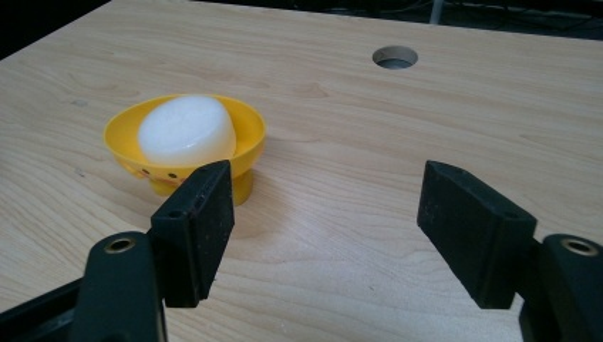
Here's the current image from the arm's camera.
Q: If the camera pans right, will the white ball drift toward the middle of the frame?
A: No.
Q: Turned upside down by a half turn, would the image show the white ball in its right half?
A: Yes.
